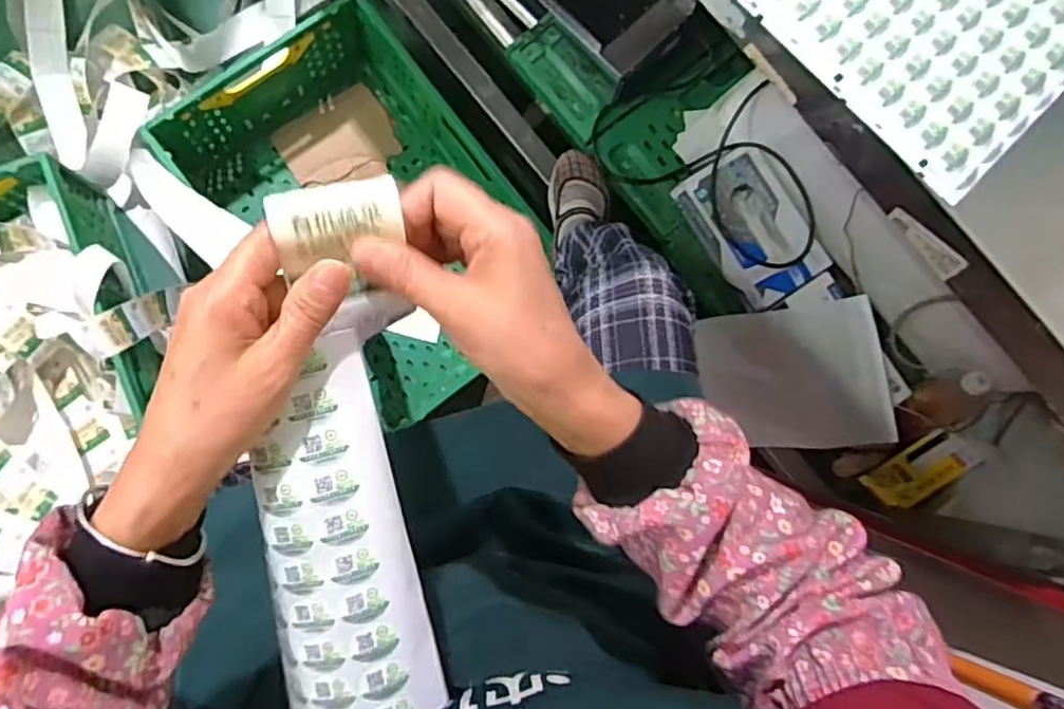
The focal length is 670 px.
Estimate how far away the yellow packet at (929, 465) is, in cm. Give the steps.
Endpoints: (876, 498), (973, 439)
Physical span ≈ 16.5 cm
Span in the image = √((973 - 876)² + (498 - 439)²) = 114 px
Distance from the camera = focal length × physical span / span in the image = 670 × 16.5 / 114 = 97.0 cm
